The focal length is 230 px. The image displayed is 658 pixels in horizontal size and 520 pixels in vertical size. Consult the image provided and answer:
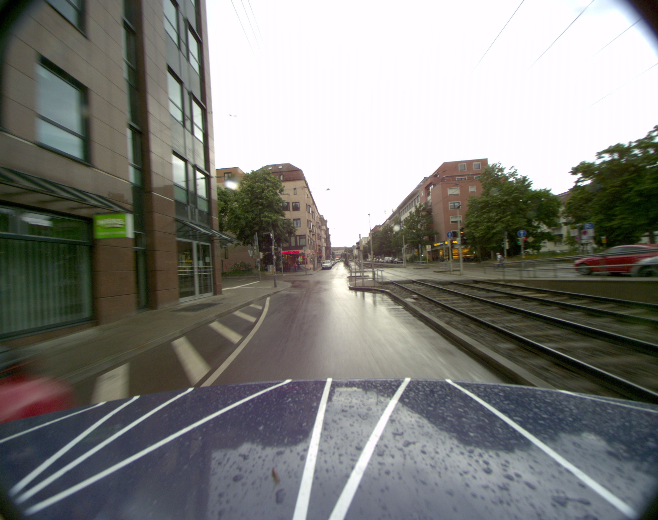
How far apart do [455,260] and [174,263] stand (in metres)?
49.3

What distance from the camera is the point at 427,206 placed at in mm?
49754

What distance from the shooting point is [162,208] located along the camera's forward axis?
8034mm

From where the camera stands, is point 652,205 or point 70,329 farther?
point 652,205

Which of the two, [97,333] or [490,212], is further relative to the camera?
[490,212]

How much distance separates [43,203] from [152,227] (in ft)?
10.9

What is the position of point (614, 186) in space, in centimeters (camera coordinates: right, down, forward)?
(2300, -616, 1871)

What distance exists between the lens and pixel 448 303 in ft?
31.4

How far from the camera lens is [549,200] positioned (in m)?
35.1

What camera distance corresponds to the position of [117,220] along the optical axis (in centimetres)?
618

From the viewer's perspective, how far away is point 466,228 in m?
35.6

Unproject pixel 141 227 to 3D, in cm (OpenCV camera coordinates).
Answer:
(-611, -114, 748)

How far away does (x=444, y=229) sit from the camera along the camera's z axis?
44881 mm

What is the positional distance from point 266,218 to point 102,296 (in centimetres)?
2490

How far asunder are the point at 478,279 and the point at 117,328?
18852mm

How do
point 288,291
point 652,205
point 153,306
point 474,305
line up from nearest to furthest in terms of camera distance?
point 153,306
point 474,305
point 288,291
point 652,205

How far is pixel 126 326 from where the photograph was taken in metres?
6.16

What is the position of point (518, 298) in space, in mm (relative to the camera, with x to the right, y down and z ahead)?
(7964, 1513, 9788)

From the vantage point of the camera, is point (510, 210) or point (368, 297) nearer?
point (368, 297)

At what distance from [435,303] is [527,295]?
401cm

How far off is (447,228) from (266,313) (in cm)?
4470

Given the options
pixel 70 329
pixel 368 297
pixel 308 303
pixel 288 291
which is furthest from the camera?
pixel 288 291

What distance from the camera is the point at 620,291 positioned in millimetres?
7243
